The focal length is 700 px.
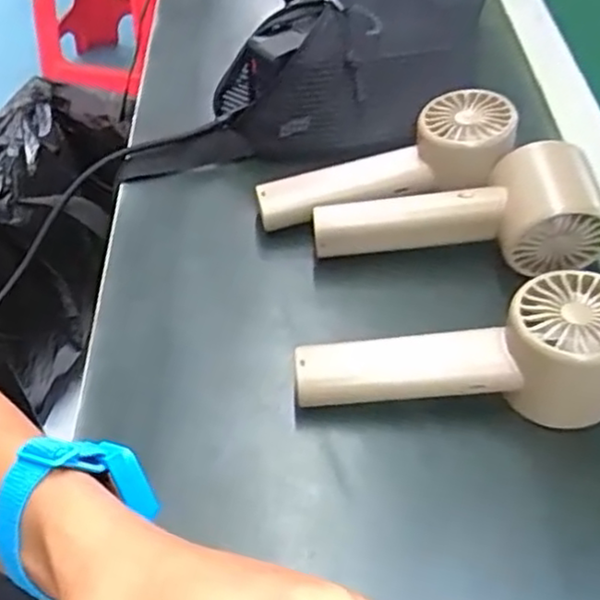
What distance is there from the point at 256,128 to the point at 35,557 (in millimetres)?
360

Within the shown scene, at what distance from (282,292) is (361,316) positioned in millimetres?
52

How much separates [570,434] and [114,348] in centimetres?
24.4

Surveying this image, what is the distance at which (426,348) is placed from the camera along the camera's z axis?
37.0 centimetres

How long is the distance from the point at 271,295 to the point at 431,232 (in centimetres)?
10.1

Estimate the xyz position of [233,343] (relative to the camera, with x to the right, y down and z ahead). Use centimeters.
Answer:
(-4.0, 2.6, 40.4)

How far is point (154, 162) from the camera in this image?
510 millimetres

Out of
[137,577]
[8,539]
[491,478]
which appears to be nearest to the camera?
[137,577]

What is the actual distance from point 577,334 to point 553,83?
0.336m

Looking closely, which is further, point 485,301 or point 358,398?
point 485,301

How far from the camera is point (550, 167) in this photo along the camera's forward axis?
42.5 centimetres

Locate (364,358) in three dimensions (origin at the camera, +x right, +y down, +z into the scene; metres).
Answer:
(0.032, 0.031, 0.370)

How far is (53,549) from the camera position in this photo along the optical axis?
0.645 feet

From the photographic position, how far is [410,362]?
367 mm

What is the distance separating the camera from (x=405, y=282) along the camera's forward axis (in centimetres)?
43.5

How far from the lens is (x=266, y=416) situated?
378 mm

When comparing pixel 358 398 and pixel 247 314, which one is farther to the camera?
pixel 247 314

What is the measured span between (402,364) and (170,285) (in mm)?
152

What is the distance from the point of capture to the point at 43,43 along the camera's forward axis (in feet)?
5.316

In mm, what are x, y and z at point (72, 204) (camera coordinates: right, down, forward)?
(-176, -74, 523)

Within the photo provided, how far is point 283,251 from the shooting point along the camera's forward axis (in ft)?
1.507

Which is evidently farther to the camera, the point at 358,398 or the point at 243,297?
the point at 243,297

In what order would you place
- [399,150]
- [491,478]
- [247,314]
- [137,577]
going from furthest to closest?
[399,150]
[247,314]
[491,478]
[137,577]
